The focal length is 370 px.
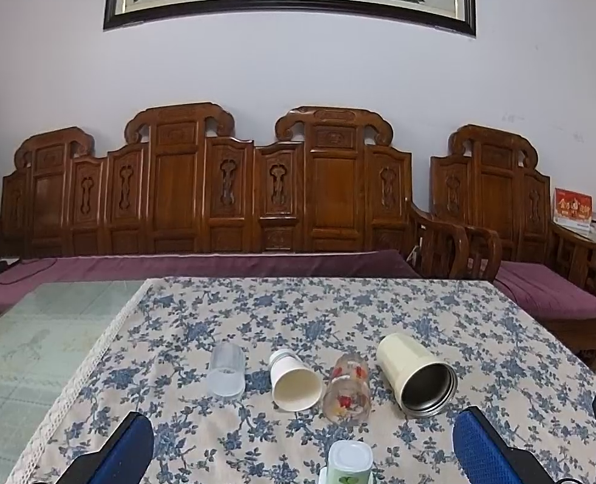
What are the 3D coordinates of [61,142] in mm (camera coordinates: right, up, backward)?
(-1176, 555, -1571)

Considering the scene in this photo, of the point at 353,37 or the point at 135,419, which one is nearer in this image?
the point at 135,419

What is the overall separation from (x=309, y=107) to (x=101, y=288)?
3.859ft

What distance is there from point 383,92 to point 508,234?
90.6 centimetres

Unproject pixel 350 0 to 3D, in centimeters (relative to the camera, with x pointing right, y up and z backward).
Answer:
(24.0, 118.2, -151.6)

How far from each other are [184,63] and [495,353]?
1685 millimetres

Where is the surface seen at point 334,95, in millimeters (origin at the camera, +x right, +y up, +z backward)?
(161, 679, -1622)

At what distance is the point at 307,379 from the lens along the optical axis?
19.00 inches

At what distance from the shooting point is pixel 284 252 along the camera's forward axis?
1624 mm

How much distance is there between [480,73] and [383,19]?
541 mm

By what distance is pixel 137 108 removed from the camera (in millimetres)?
1602

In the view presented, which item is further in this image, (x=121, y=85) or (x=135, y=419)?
(x=121, y=85)

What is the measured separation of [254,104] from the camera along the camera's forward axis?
1622 millimetres

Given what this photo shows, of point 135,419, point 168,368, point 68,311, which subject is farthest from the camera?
point 68,311

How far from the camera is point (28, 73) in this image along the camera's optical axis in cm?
151.4

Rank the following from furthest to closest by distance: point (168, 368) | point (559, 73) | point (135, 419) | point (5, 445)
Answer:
point (559, 73)
point (168, 368)
point (5, 445)
point (135, 419)

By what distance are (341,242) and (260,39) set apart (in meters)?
1.02

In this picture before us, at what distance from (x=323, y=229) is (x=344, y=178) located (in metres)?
0.25

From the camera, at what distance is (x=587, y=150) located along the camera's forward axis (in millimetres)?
1624

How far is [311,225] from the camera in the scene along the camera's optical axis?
1630 millimetres

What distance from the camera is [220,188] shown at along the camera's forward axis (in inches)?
63.75

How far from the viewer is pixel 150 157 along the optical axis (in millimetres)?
1602
